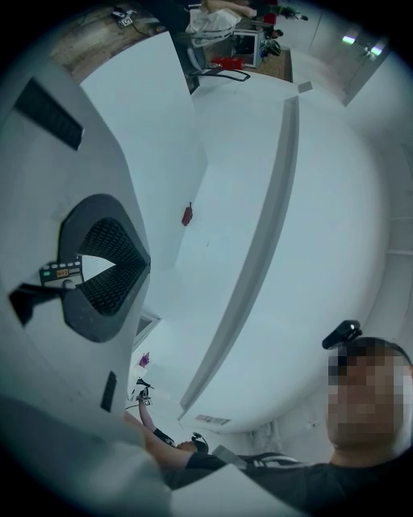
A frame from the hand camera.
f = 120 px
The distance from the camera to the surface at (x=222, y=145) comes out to 77 cm.
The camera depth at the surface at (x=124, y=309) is 6 cm.
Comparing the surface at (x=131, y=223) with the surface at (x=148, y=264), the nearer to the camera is the surface at (x=131, y=223).
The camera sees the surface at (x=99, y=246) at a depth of 8 cm.
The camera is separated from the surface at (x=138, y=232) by 8 cm.
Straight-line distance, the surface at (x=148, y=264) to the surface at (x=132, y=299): 3 cm.
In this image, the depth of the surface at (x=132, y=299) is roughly 8 cm.
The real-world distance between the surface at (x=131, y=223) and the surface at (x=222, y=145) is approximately 115 cm.
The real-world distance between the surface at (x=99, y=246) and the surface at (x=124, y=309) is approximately 6 cm.
